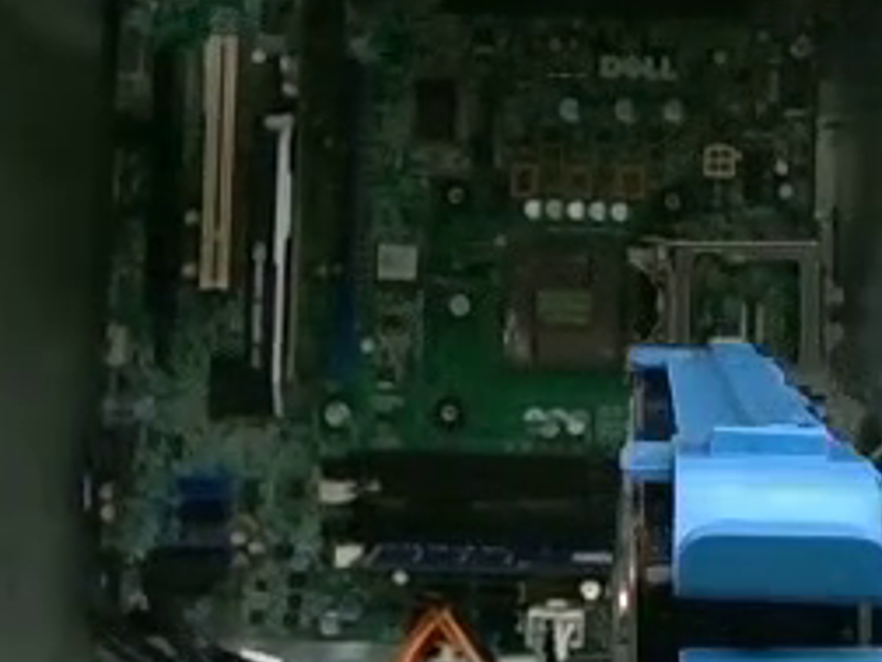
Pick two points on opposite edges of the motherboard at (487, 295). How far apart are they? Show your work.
Actual size ≈ 24.4 cm
Opposite edges: (113, 274), (826, 314)
Size in pixels = √((826 - 113)² + (314 - 274)²) = 714 px
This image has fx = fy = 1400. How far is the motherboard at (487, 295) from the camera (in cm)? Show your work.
Depth = focal length · actual size / size in pixels = 1400 · 24.4 / 714 = 47.8 cm
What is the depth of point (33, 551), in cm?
41.8
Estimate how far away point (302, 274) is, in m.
0.413
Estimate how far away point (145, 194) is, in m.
0.478
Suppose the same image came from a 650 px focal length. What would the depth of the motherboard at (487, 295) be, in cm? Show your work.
Depth = focal length · actual size / size in pixels = 650 · 24.4 / 714 = 22.2 cm
